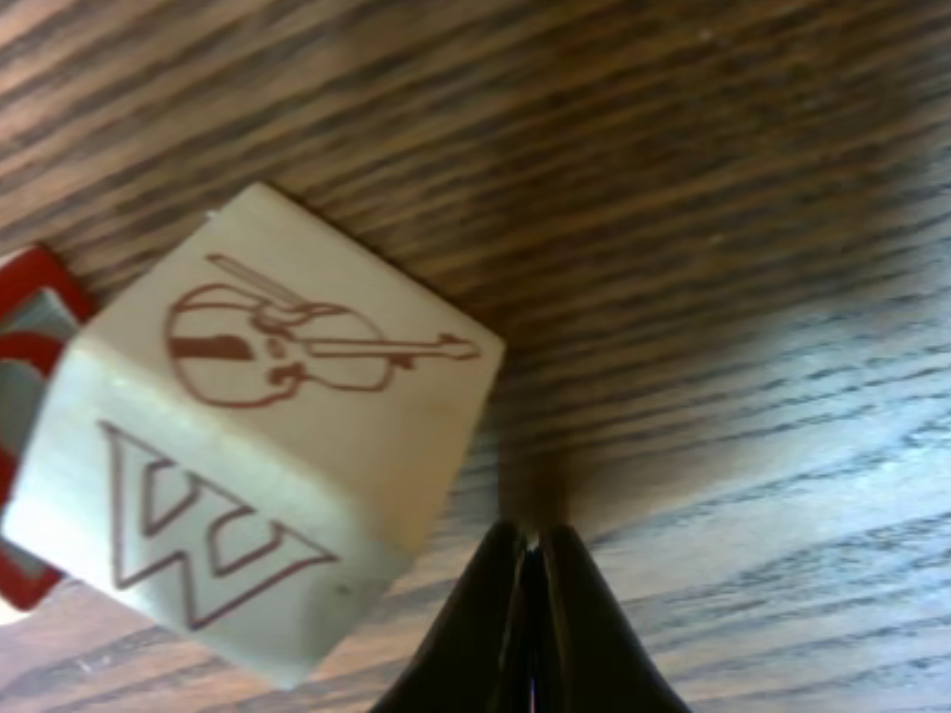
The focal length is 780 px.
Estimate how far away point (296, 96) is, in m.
0.074
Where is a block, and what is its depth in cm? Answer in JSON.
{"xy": [263, 406], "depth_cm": 5.9}
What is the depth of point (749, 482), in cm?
8.8
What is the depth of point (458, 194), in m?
0.076
